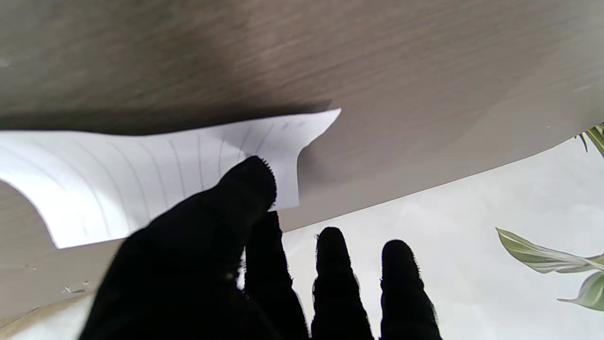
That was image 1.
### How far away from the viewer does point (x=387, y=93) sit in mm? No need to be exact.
96

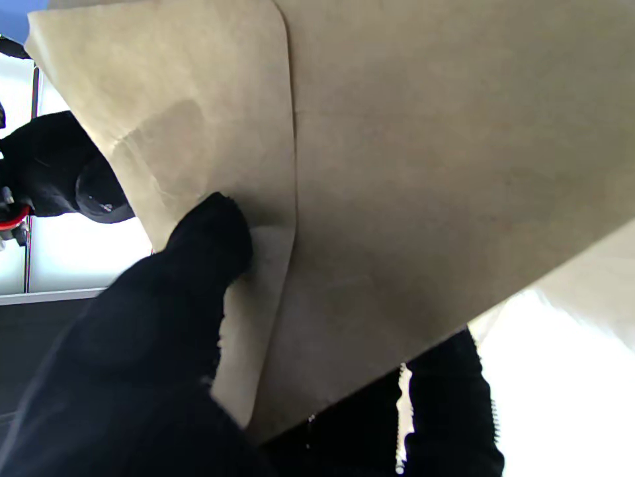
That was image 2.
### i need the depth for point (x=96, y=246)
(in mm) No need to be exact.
2959

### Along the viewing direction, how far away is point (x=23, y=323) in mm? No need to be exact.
2593

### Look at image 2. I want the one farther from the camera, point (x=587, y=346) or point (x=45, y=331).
point (x=45, y=331)

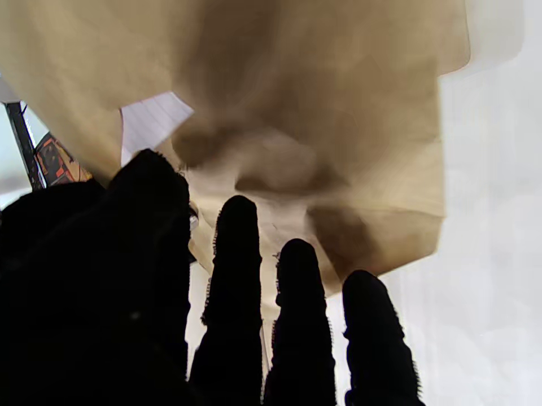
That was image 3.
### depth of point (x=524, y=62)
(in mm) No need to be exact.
372

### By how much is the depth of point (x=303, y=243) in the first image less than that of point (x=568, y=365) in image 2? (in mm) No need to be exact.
72

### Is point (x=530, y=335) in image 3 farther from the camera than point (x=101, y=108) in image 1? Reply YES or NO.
YES

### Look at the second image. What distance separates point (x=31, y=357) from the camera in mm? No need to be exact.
2472

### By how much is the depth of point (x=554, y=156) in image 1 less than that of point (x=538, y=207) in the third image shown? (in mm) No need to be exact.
62

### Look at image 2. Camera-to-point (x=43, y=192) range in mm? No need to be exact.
185

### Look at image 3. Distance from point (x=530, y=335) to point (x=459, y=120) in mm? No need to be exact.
287

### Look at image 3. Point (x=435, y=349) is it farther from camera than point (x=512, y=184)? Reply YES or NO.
YES

